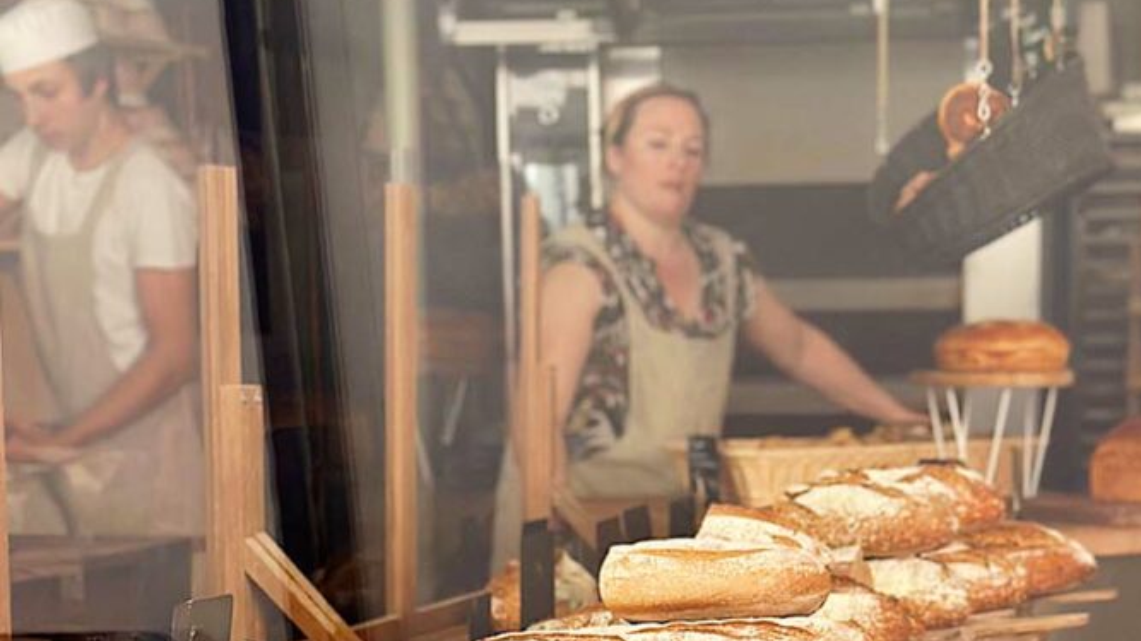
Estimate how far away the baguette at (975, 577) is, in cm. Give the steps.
Endpoints: (933, 562), (1023, 562)
Physical span: about 11.9 cm
Span in the image = 1023 - 933 = 90 px
Focal length: about 2260 px
Distance from the camera = focal length * physical span / span in the image = 2260 * 11.9 / 90 = 298.8 cm
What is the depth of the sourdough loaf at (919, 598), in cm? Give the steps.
Endpoints: (875, 560), (958, 626)
Physical span: about 13.3 cm
Span in the image = sqrt((958 - 875)^2 + (626 - 560)^2) = 106 px
Distance from the camera = focal length * physical span / span in the image = 2260 * 13.3 / 106 = 283.6 cm
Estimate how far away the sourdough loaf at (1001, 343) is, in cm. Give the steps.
Endpoints: (933, 348), (1070, 347)
Physical span: about 27.0 cm
Span in the image = sqrt((1070 - 933)^2 + (348 - 347)^2) = 137 px
Distance from the camera = focal length * physical span / span in the image = 2260 * 27.0 / 137 = 445.4 cm
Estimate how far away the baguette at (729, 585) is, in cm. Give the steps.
Endpoints: (598, 579), (832, 579)
Physical span: about 25.0 cm
Span in the image = 832 - 598 = 234 px
Distance from the camera = focal length * physical span / span in the image = 2260 * 25.0 / 234 = 241.5 cm
